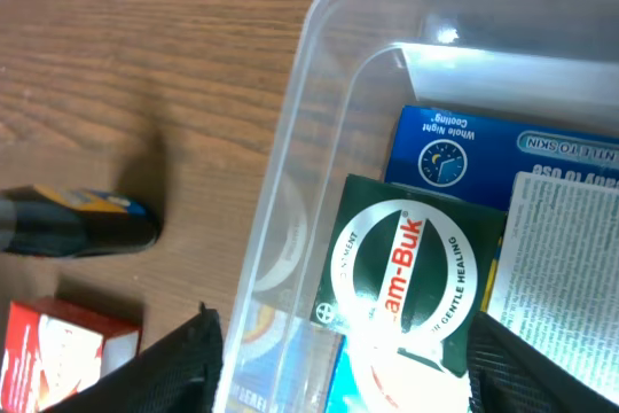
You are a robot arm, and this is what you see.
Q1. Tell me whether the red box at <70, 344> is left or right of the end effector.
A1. Left, no doubt.

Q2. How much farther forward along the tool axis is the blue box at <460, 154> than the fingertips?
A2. The blue box at <460, 154>: 7.6 cm.

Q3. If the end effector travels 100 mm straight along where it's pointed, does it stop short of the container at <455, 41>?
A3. no

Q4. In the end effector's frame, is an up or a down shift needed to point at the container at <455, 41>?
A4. You'd move up.

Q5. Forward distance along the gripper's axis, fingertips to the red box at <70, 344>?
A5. 9.9 cm in the pointing direction.

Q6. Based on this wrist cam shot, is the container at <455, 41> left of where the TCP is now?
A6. no

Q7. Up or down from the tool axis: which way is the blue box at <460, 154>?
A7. It's up.

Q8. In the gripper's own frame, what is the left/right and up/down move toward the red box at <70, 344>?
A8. You'd move 17.1 cm left and 10.3 cm down.

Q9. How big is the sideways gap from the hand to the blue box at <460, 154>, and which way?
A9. My estimate is 4.7 cm right.

